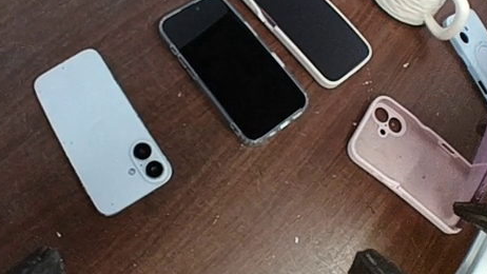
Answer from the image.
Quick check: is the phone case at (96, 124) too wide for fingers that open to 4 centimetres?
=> Yes.
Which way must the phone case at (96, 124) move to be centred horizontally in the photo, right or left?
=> Right.
